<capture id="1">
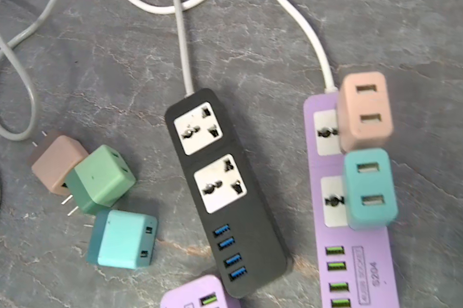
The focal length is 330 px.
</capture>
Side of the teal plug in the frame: left.
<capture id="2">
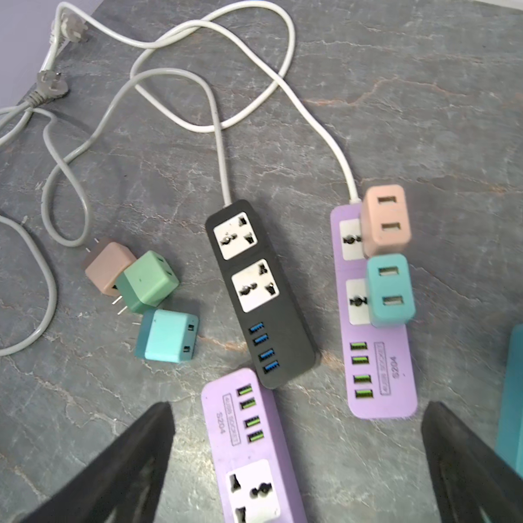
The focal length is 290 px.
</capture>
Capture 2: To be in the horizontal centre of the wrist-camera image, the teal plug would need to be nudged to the right.
